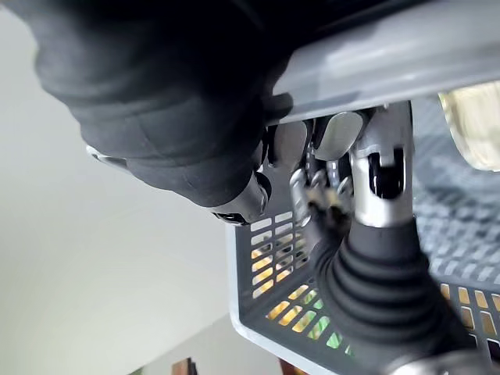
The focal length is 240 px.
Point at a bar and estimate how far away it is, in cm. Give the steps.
Position in the image: (407, 55)
Edges: (381, 19), (398, 100)
Size in the image = sqrt((398 - 381)^2 + (100 - 19)^2) = 83 px
True size ≈ 2.1 cm
Depth = focal length * true size / size in the image = 240 * 2.1 / 83 = 6.1 cm
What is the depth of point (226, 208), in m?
0.10
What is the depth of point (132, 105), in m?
0.05
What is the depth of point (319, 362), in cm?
22.5
